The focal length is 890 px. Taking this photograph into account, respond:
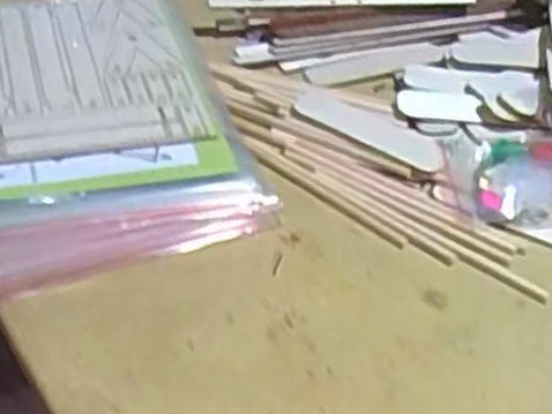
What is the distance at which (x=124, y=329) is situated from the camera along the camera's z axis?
0.42m

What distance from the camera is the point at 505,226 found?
48.5cm

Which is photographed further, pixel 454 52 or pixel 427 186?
pixel 454 52

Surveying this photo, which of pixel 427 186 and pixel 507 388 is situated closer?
pixel 507 388

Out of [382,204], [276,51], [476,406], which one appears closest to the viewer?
[476,406]

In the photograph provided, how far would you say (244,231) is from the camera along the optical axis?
1.551ft

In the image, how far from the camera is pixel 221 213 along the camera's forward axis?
471 millimetres

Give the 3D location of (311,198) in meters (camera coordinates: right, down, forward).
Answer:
(0.020, -0.005, 0.507)

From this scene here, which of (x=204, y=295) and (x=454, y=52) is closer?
(x=204, y=295)

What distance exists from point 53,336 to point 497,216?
0.24 metres

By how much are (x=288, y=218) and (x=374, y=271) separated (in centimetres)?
5.7

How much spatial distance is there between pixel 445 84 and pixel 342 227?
0.15 metres

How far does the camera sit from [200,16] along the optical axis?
2.079 feet

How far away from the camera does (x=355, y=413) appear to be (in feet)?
1.30

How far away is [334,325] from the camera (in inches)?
17.02

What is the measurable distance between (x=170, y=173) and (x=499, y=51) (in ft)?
0.89

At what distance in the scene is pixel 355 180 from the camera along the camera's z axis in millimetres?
515

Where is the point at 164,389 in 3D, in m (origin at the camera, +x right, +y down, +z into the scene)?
(-0.049, 0.080, 0.397)

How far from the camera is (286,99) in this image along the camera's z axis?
1.859 ft

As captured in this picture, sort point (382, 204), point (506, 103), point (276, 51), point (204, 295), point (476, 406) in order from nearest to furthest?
point (476, 406) → point (204, 295) → point (382, 204) → point (506, 103) → point (276, 51)

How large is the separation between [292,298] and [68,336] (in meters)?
0.11

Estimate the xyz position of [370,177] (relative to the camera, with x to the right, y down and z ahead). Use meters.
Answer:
(0.055, -0.018, 0.516)

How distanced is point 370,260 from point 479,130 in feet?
0.44
